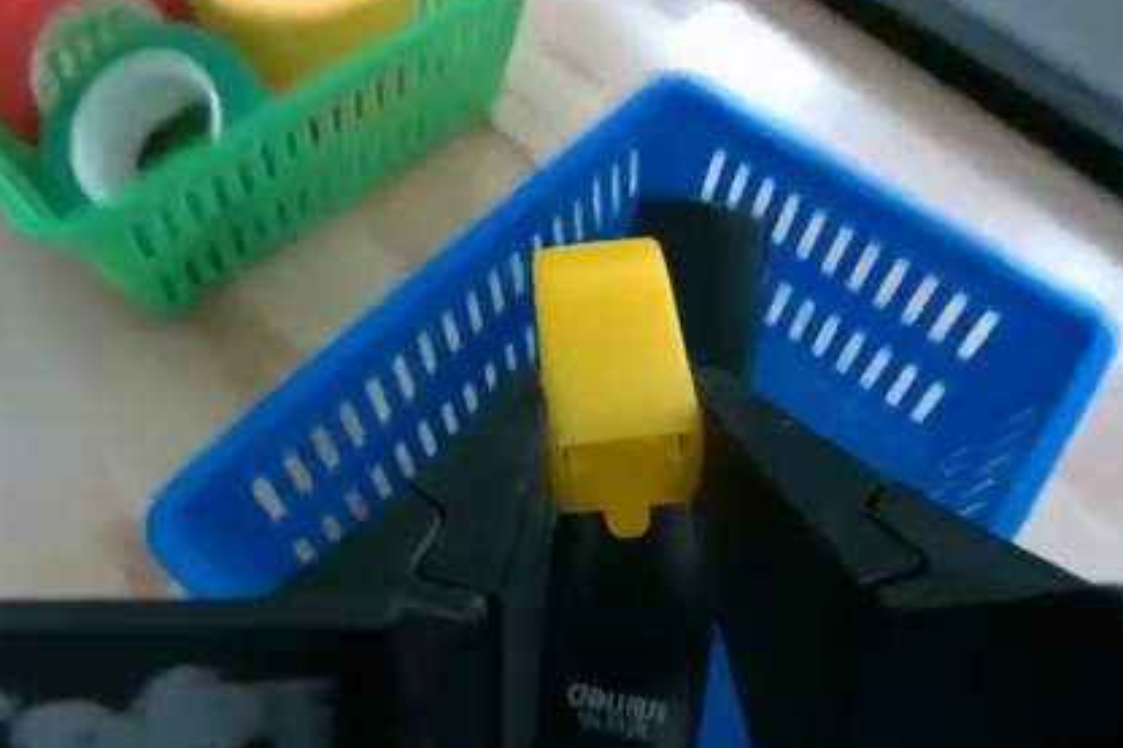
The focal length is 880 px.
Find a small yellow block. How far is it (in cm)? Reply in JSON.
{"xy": [619, 379], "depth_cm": 10.0}
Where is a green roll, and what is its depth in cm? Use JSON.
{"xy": [168, 74], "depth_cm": 23.4}
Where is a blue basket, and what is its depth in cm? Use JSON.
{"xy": [929, 355], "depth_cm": 19.6}
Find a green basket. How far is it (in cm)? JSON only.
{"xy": [228, 201], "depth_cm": 21.6}
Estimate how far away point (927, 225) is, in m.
0.180
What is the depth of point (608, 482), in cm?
10.1
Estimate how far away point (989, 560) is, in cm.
6.4
